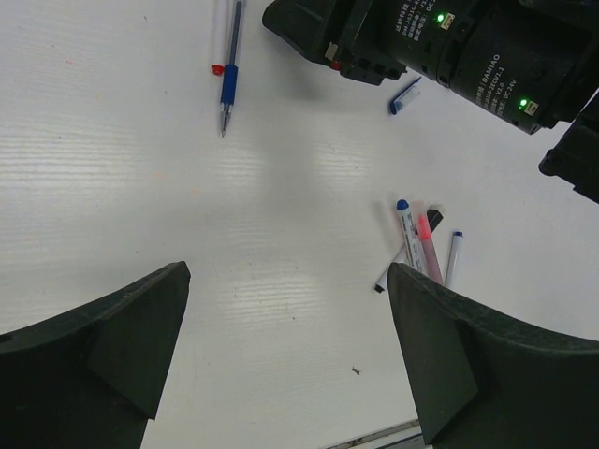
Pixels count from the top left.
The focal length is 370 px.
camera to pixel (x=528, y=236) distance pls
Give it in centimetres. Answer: Pixel (x=528, y=236) sits about 45cm away.
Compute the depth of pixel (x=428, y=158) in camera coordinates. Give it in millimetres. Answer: Its depth is about 375mm.
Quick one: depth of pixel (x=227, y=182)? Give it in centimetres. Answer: The camera is 29cm from pixel (x=227, y=182).
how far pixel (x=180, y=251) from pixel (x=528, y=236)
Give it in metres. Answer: Best guess: 0.41m.
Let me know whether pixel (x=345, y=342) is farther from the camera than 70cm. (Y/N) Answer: N
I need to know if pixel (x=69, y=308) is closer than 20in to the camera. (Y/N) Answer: Y
